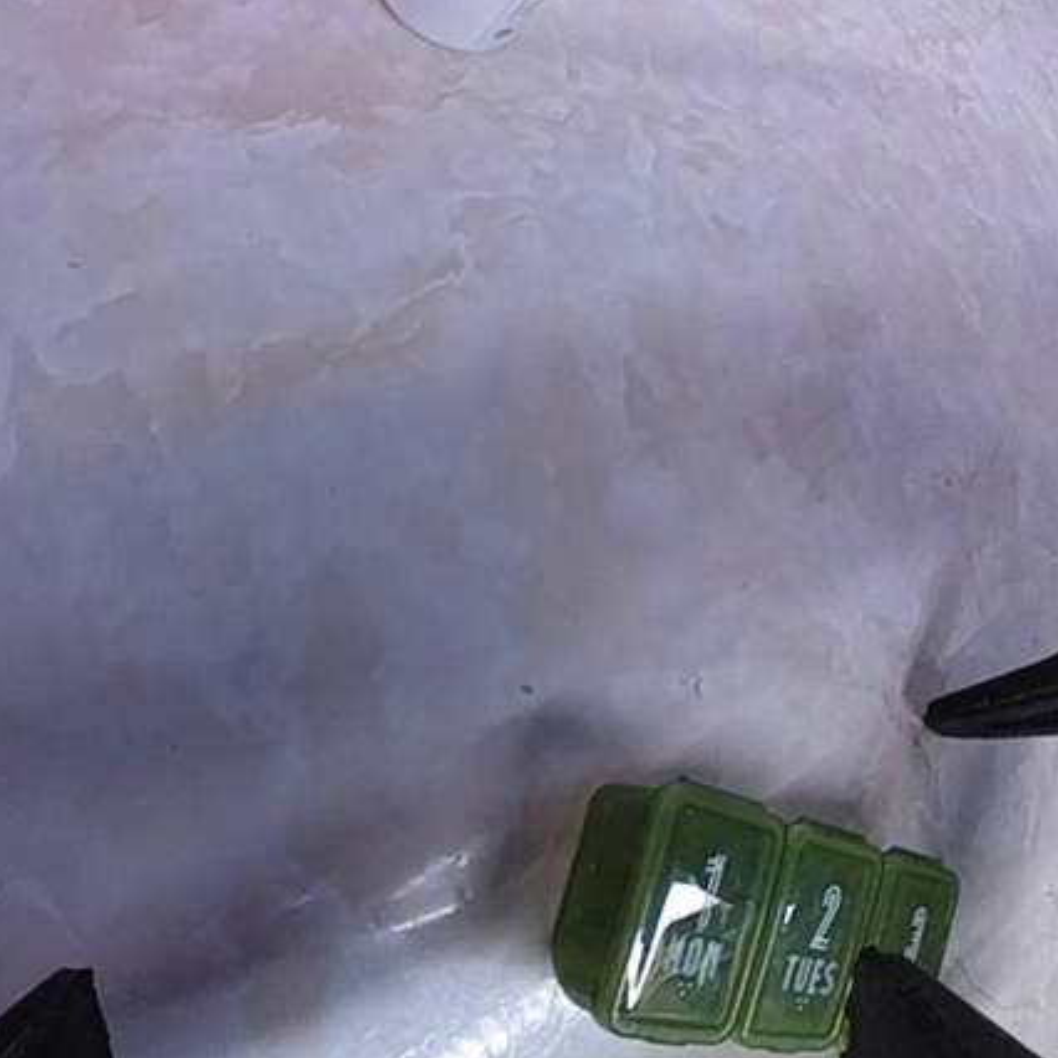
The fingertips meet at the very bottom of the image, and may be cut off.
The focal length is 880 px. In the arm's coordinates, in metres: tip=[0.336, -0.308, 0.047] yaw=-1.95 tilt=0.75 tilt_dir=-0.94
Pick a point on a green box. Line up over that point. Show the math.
Green box: at (820, 927)
Going straight down, the gripper lands at: (367, 952)
Offset right in the image ≈ 0.075 m
Offset up in the image ≈ -0.004 m
Image right, in the arm's axes = (cos(yaw), sin(yaw)) = (cos(-1.95), sin(-1.95)) = (-0.370, -0.929)
Image up, in the arm's axes = (-sin(yaw), cos(yaw)) = (0.929, -0.370)
Move = offset right × image right + offset up × image up = 0.075 × (-0.370, -0.929) + (-0.004) × (0.929, -0.370) = (-0.031, -0.068) m
Target = tip + move = (0.336, -0.308) + (-0.031, -0.068) = (0.305, -0.376) m
Length of the move = √((-0.031)² + (-0.068)²) = 0.075 m
Lined up before the move (within 0.02 m)? 0.075 ≥ 0.02, so no
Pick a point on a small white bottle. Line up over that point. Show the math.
Small white bottle: at (473, 21)
Going straight down, the gripper lands at: (367, 952)
Offset right in the image ≈ 0.017 m
Offset up in the image ≈ 0.170 m
Image right, in the arm's axes = (cos(yaw), sin(yaw)) = (cos(-1.95), sin(-1.95)) = (-0.370, -0.929)
Image up, in the arm's axes = (-sin(yaw), cos(yaw)) = (0.929, -0.370)
Move = offset right × image right + offset up × image up = 0.017 × (-0.370, -0.929) + 0.170 × (0.929, -0.370) = (0.152, -0.079) m
Target = tip + move = (0.336, -0.308) + (0.152, -0.079) = (0.488, -0.387) m
Length of the move = √(0.152² + (-0.079)²) = 0.171 m
Lined up before the move (within 0.02 m)? 0.171 ≥ 0.02, so no
